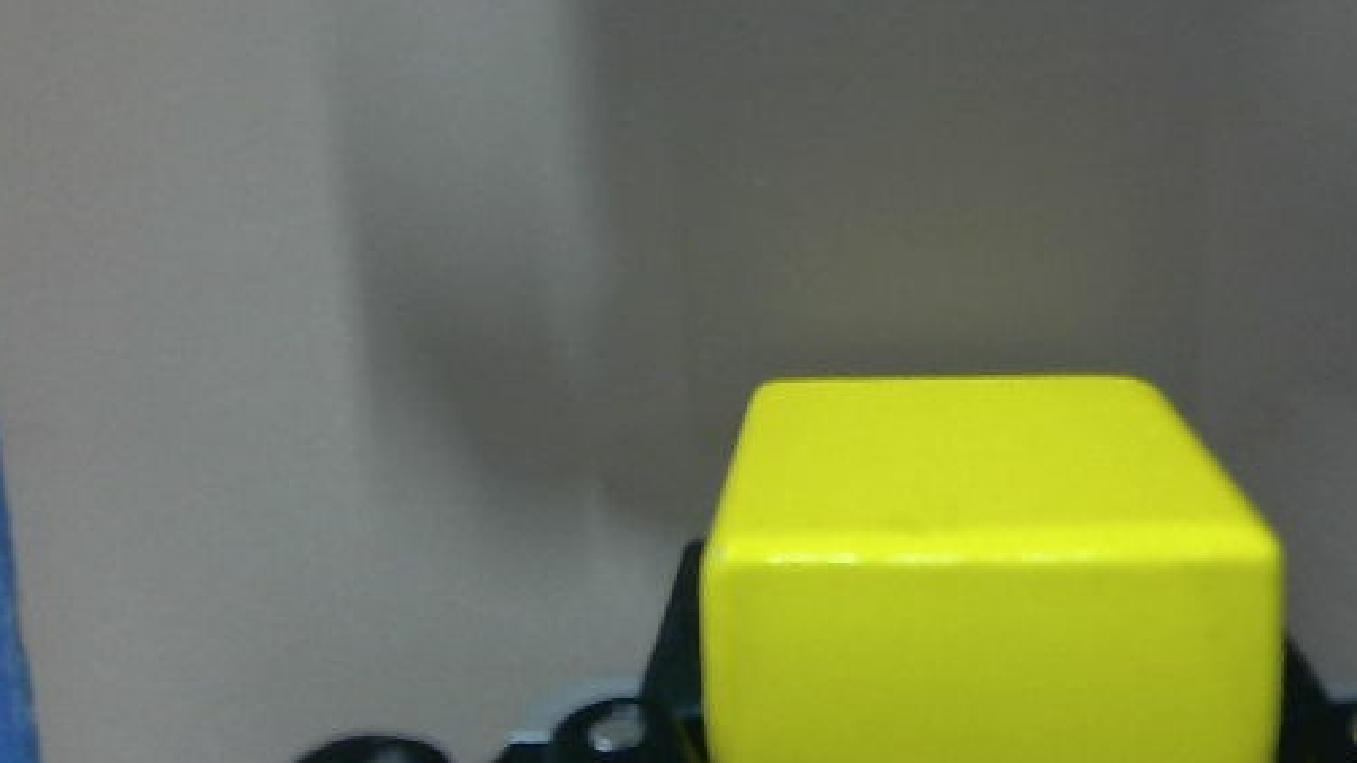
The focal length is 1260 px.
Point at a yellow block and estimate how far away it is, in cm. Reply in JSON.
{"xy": [994, 597], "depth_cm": 11.0}
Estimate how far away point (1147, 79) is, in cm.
15.6
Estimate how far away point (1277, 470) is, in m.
0.17
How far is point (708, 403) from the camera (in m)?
0.17
